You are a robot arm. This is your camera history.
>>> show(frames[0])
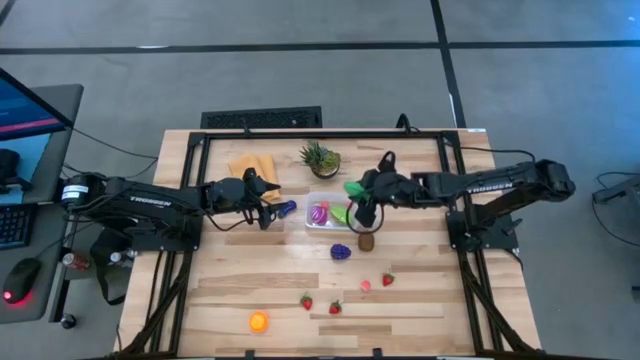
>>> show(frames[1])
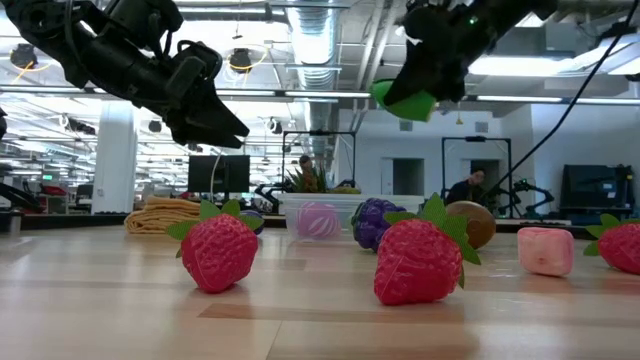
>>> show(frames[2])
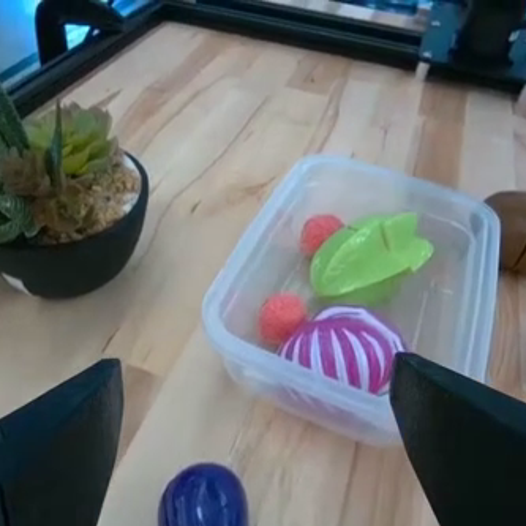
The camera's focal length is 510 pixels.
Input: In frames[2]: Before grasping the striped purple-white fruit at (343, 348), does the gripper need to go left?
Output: No
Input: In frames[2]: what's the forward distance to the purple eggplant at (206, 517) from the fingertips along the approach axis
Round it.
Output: 2 inches
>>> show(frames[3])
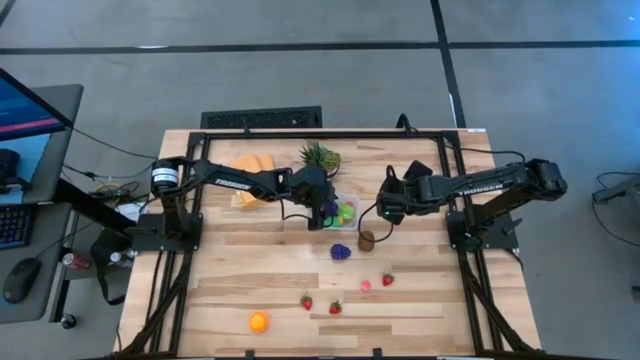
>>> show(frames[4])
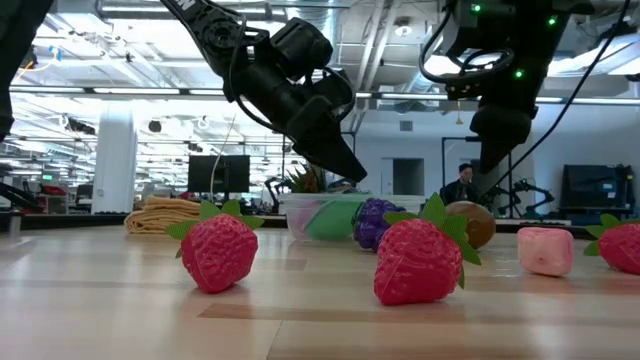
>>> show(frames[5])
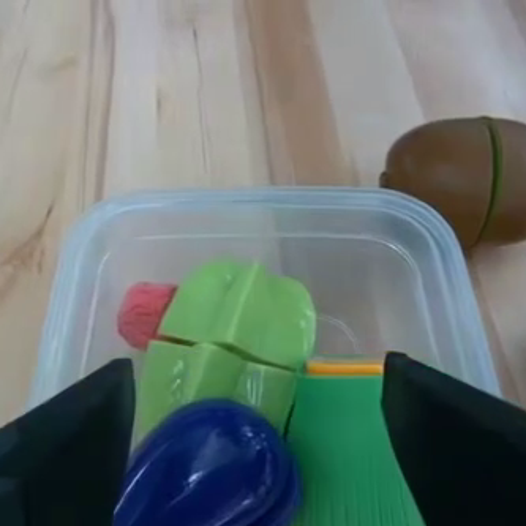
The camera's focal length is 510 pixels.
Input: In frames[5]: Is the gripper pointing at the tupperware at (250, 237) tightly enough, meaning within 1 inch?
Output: Yes
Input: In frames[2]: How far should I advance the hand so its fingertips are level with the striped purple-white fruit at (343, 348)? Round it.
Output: 4 inches
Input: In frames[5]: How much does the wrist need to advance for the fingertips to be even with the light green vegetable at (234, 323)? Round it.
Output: 2 inches
